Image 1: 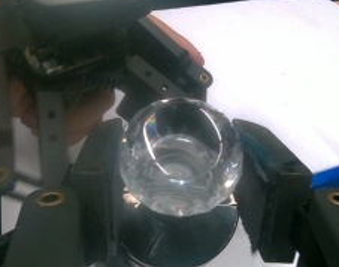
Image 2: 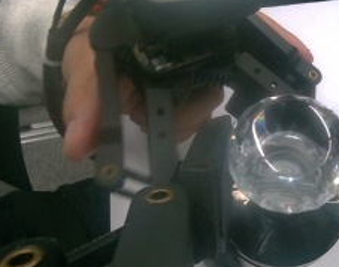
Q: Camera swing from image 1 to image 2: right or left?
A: Left
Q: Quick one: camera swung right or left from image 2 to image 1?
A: Right
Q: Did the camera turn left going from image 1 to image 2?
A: Yes
